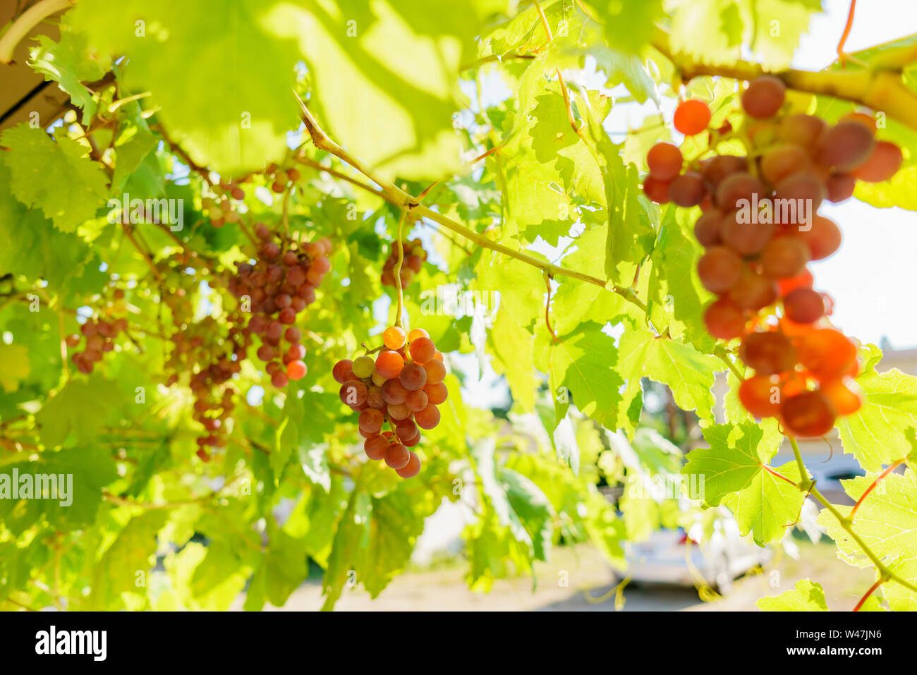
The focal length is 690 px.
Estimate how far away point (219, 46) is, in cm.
29.1
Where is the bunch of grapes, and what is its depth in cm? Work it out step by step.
Location: (776, 246)
Endpoints: (754, 81), (800, 436)
Apparent span = sqrt((800 - 754)**2 + (436 - 81)**2) = 358 px
Physical span ~ 15.5 cm
Depth = focal length * physical span / apparent span = 690 * 15.5 / 358 = 29.9 cm
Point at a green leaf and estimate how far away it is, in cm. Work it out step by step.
Location: (681, 281)
Endpoints: (668, 207), (700, 350)
Apparent span = sqrt((700 - 668)**2 + (350 - 207)**2) = 147 px
Physical span ~ 9.3 cm
Depth = focal length * physical span / apparent span = 690 * 9.3 / 147 = 43.7 cm
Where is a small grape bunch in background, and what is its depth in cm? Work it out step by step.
Location: (281, 298)
Endpoints: (276, 386), (283, 235)
Apparent span = sqrt((283 - 276)**2 + (386 - 235)**2) = 151 px
Physical span ~ 15.6 cm
Depth = focal length * physical span / apparent span = 690 * 15.6 / 151 = 71.3 cm
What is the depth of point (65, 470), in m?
0.728
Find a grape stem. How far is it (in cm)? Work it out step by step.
Location: (399, 269)
Endpoints: (399, 327), (403, 210)
Apparent span = sqrt((403 - 399)**2 + (327 - 210)**2) = 117 px
Physical span ~ 7.9 cm
Depth = focal length * physical span / apparent span = 690 * 7.9 / 117 = 46.6 cm
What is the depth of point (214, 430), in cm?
86.9
